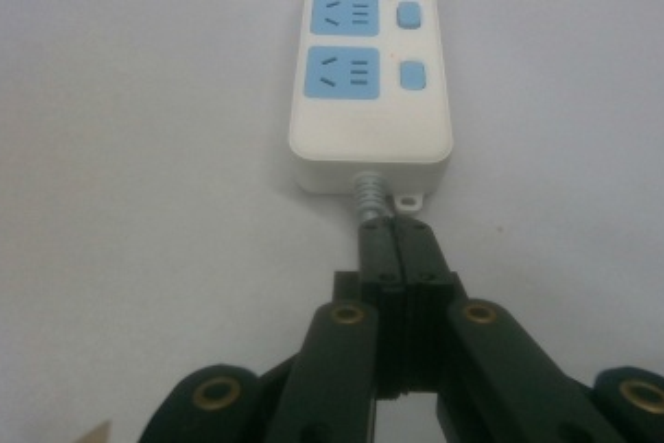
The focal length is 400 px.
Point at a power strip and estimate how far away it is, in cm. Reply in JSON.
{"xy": [371, 115], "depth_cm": 17.6}
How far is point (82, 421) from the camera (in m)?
0.146
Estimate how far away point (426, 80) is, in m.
0.187
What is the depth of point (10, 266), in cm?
17.1
